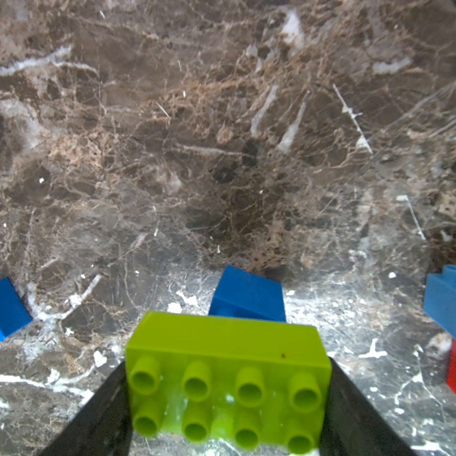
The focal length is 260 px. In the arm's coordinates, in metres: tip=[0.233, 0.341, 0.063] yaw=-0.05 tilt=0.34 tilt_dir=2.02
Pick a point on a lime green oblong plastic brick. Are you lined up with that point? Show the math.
Lime green oblong plastic brick: pixel (227, 355)
Where the gripper would land: (227, 372)
Gap right in the image: about 0.002 m
Gap up in the image: about 0.017 m
Image right, in the arm's axes = (cos(yaw), sin(yaw)) = (cos(-0.05), sin(-0.05)) = (0.999, -0.050)
Image up, in the arm's axes = (-sin(yaw), cos(yaw)) = (0.050, 0.999)
Move = gap right * image right + gap up * image up = 0.002 * (0.999, -0.050) + 0.017 * (0.050, 0.999) = (0.003, 0.017) m
Target = tip + move = (0.233, 0.341) + (0.003, 0.017) = (0.236, 0.358) m
Distance to move = sqrt(0.003^2 + 0.017^2) = 0.017 m
Lined up (within 0.02 m)? 0.017 < 0.02, so yes
